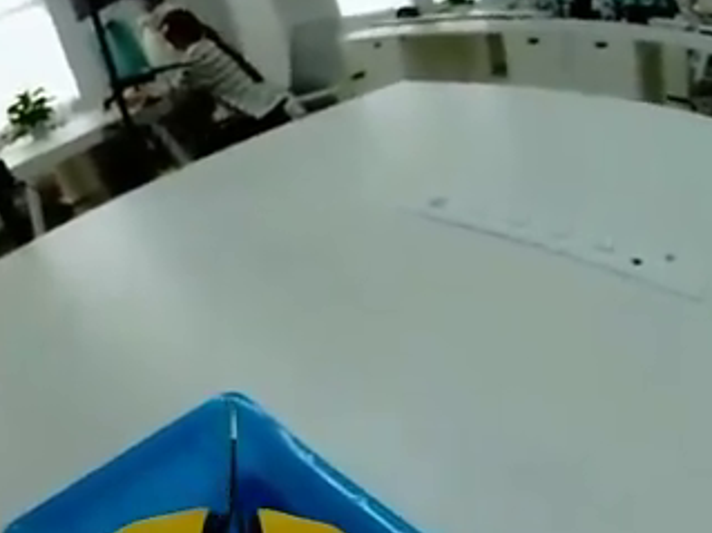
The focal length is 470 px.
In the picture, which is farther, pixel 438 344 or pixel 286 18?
pixel 286 18

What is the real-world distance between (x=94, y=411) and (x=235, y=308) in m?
0.13

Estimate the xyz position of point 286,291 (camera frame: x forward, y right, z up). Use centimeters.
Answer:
(35.5, -5.2, -1.9)

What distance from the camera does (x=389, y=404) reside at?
244 millimetres

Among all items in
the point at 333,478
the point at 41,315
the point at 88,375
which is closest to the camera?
the point at 333,478

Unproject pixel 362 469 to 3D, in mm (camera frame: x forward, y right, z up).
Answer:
(210, 7, -95)

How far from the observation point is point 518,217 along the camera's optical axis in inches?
15.95

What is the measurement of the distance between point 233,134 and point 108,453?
2064mm

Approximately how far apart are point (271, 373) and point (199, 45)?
6.249 feet

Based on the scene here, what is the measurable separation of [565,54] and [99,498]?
2.57 meters

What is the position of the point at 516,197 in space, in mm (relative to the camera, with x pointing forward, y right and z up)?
(441, 160, 66)

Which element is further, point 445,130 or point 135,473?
point 445,130

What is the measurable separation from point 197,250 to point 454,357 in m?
0.28

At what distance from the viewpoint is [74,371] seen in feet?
0.97

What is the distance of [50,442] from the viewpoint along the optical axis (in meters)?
0.23

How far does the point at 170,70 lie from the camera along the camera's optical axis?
169.8 cm

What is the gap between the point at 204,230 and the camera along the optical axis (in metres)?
0.48

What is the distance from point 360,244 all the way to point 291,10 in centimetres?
371.5

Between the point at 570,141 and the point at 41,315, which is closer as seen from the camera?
the point at 41,315

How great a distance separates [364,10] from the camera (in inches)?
194.40

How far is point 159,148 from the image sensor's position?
2081mm

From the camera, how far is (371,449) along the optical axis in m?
0.22

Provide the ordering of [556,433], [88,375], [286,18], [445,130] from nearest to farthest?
[556,433] → [88,375] → [445,130] → [286,18]
